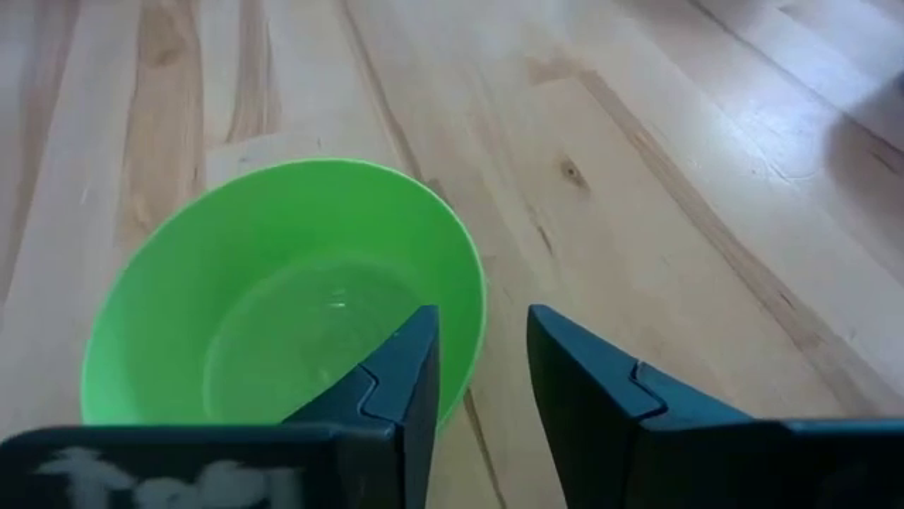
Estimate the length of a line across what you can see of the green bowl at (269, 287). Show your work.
Actual size ≈ 11.5 cm
Opposite edges: (112, 291), (483, 291)
Size in the image = 483 − 112 = 371 px
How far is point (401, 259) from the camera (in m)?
0.183
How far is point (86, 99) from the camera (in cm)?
27.7
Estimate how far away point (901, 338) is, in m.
0.166
